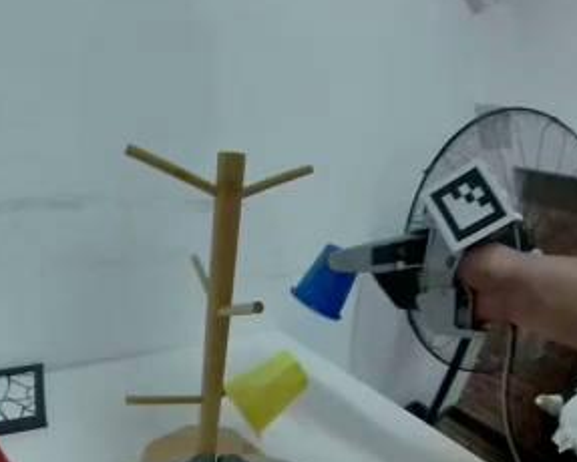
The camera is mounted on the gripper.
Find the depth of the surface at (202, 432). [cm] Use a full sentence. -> Along the camera's viewing axis, the surface at (202, 432) is 24.8 centimetres out.
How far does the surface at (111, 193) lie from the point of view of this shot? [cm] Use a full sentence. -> The surface at (111, 193) has a depth from the camera of 43.6 centimetres.
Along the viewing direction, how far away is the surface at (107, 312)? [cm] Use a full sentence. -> From the lens, the surface at (107, 312) is about 44.4 centimetres away.
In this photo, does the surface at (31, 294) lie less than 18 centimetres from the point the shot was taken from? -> Nope
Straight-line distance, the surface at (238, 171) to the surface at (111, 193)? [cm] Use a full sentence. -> Measured in 3D, the distance from the surface at (238, 171) to the surface at (111, 193) is 31.8 centimetres.
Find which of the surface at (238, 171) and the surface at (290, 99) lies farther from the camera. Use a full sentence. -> Of the two, the surface at (238, 171) and the surface at (290, 99), the farther is the surface at (290, 99).
